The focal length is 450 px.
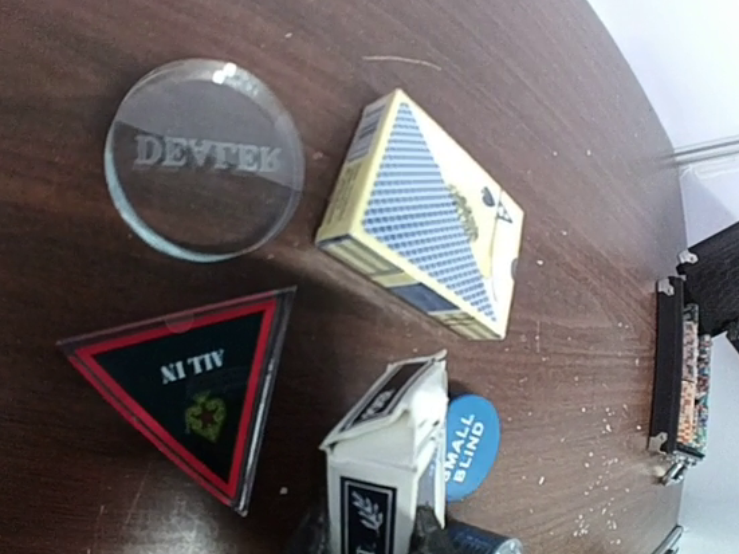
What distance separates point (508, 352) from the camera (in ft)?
0.734

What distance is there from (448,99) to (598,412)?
25.2cm

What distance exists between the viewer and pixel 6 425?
0.269ft

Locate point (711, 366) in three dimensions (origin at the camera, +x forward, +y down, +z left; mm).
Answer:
(626, 152, -601)

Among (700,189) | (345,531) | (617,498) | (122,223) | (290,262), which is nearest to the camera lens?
(345,531)

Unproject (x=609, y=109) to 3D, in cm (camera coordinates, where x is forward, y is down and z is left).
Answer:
(42.6, -18.5, -26.3)

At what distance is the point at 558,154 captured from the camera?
0.299m

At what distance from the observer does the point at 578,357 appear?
0.284 metres

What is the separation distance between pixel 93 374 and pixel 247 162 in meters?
0.075

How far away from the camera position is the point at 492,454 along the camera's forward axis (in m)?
0.194

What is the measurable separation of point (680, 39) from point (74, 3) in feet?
2.361

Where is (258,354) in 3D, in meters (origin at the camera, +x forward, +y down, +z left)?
(0.128, 0.023, 0.033)

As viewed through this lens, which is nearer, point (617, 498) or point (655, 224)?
point (617, 498)

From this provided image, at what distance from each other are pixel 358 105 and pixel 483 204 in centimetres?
6.6

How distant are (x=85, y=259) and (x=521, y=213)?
182 millimetres

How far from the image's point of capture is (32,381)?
89 millimetres

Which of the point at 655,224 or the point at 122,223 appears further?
the point at 655,224

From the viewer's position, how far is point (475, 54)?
9.49 inches

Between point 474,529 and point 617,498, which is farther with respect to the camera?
point 617,498

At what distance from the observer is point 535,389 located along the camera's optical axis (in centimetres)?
24.0

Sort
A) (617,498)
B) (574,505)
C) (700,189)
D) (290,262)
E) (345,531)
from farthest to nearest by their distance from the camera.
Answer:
(700,189), (617,498), (574,505), (290,262), (345,531)

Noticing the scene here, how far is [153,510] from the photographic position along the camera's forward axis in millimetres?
104

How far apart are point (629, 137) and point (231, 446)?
54.2 centimetres
